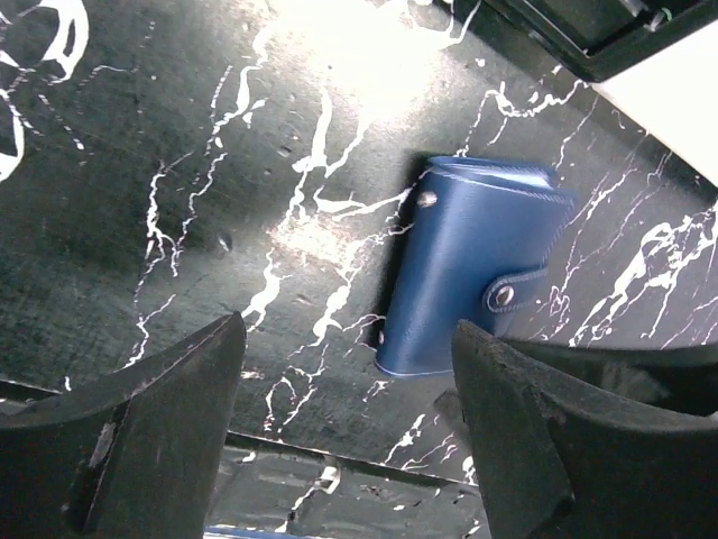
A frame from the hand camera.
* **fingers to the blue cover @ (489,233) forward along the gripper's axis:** 0.052 m.
